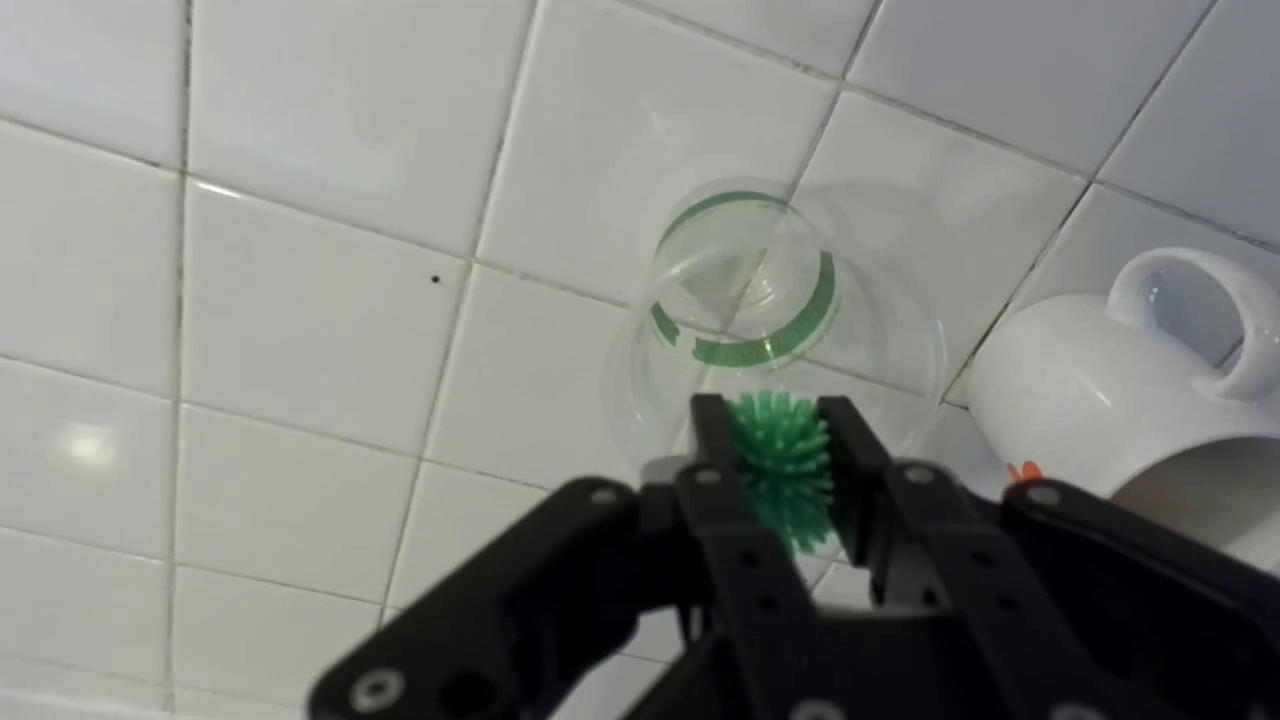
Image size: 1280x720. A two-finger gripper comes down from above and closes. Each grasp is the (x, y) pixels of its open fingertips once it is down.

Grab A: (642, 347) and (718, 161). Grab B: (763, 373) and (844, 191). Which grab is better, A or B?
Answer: A

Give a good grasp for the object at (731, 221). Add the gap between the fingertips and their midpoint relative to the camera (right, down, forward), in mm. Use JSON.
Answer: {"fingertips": [[696, 297], [732, 141]], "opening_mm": 65, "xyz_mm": [27, -54, 286]}

